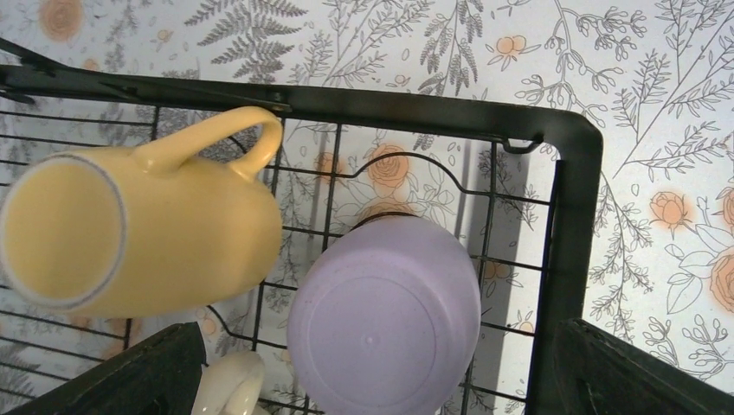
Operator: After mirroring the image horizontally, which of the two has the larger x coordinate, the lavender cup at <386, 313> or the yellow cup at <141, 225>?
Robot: The yellow cup.
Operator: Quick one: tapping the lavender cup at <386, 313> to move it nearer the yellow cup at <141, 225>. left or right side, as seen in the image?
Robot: Right.
